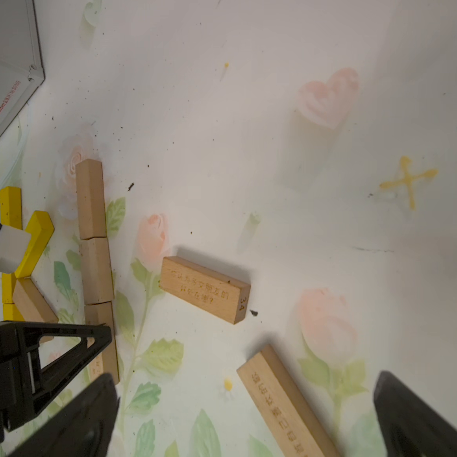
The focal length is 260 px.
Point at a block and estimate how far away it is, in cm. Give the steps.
Position in the image: (302, 438)
Endpoints: (266, 424), (304, 399)
Apparent size = sqrt((304 - 266)^2 + (424 - 399)^2) = 45 px
Actual size: about 2.8 cm
Depth = focal length * actual size / apparent size = 260 * 2.8 / 45 = 16.2 cm
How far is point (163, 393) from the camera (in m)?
0.233
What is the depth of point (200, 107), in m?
0.216
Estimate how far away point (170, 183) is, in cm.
23.2
